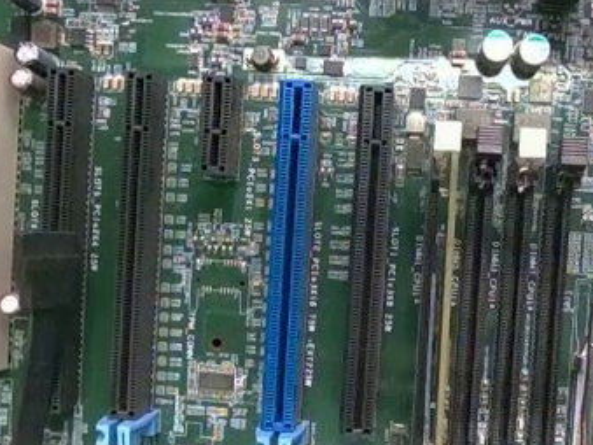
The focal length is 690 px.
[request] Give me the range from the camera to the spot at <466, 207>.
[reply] ~0.179 metres
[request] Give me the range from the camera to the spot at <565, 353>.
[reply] ~0.174 metres
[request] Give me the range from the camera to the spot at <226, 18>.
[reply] ~0.192 metres
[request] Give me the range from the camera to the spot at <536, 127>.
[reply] ~0.175 metres
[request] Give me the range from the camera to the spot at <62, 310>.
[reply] ~0.184 metres
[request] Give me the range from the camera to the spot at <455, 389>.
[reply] ~0.178 metres
